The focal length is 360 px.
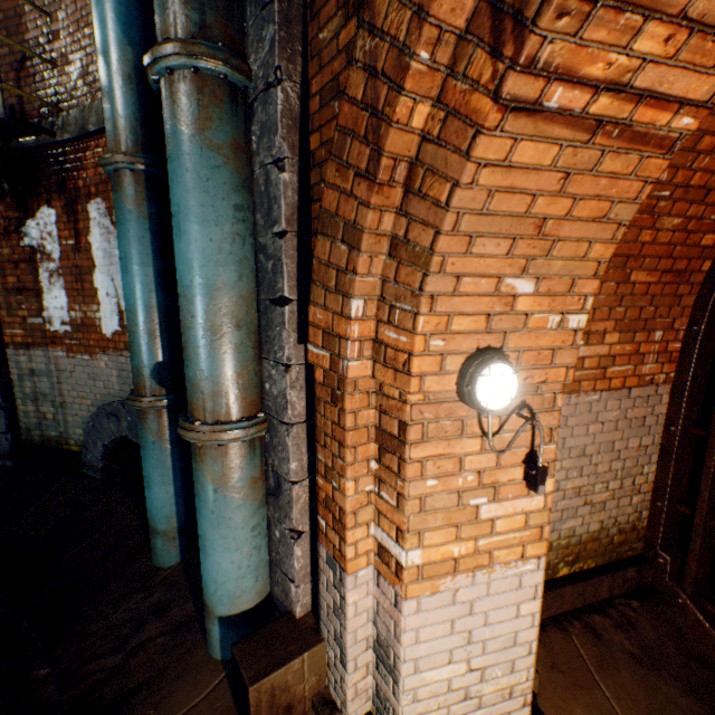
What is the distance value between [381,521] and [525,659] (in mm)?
1252

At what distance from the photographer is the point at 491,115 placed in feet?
3.59

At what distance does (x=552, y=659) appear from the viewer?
270 centimetres

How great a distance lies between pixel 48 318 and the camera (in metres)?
4.84

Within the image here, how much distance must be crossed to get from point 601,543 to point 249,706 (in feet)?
9.94

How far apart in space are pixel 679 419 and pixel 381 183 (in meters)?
3.30

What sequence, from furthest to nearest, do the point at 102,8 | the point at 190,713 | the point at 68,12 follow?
the point at 68,12
the point at 102,8
the point at 190,713

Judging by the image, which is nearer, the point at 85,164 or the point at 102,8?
the point at 102,8

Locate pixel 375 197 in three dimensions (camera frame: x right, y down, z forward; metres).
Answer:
(0.07, -0.64, 1.44)

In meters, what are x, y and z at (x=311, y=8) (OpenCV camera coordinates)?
(-0.25, -1.87, 1.92)

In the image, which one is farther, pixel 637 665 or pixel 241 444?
pixel 637 665

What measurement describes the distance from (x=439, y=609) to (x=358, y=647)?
0.60m

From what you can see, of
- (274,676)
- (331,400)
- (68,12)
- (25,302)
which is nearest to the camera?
(331,400)

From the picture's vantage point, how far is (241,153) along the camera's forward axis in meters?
2.16

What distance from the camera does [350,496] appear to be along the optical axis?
188 centimetres

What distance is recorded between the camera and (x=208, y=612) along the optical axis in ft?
8.61

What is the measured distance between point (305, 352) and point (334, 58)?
155 centimetres

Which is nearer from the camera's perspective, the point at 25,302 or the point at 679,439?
the point at 679,439

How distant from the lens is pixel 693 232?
2557 mm

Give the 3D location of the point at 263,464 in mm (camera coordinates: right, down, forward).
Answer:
(-681, 769, 2578)

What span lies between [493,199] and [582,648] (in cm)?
345

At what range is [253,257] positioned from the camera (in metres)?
2.33

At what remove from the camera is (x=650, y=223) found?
241cm
